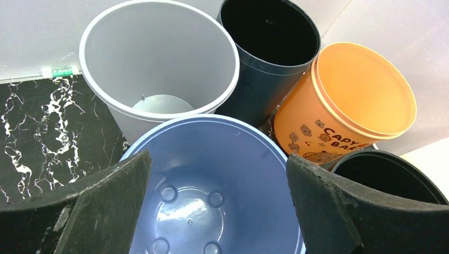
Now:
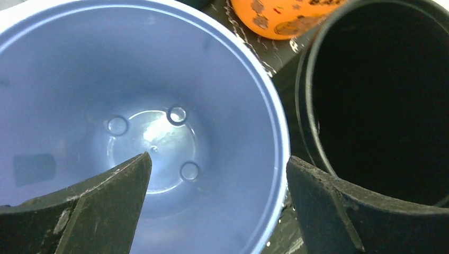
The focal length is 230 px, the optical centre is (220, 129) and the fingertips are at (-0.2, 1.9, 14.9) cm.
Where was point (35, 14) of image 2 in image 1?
[180, 120]
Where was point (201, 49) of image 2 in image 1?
[259, 157]
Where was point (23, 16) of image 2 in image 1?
[173, 118]
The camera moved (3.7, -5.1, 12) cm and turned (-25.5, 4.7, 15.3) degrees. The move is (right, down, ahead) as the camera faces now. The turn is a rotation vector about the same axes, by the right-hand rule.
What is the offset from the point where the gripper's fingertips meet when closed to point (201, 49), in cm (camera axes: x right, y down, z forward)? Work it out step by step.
In image 1: (259, 157)
Lens distortion: small
Without the rotation = (259, 157) rotated by (25.5, -4.7, -15.3) degrees = (233, 44)
Parallax in x = 233 − 201 = 32 px
Pixels from centre = 233 − 220 = 13 px
Depth = (focal length × move right − pixels from centre × move ahead) / parallax = (230 × 3.7 − 13 × 12) / 32 = (851 − 156) / 32 = 695 / 32 = 21.7 cm
Right of the camera = (x − centre x) × depth / focal length = (201 − 220) × 21.7 / 230 = -1.8 cm
Down from the camera = (y − centre y) × depth / focal length = (49 − 129) × 21.7 / 230 = -7.5 cm
Offset = (right, down, depth) − fingertips = (-1.8, -7.5, 21.7) − (-0.2, 1.9, 14.9) = (-1.6, -9.4, 6.8) cm
Between the fingers? no
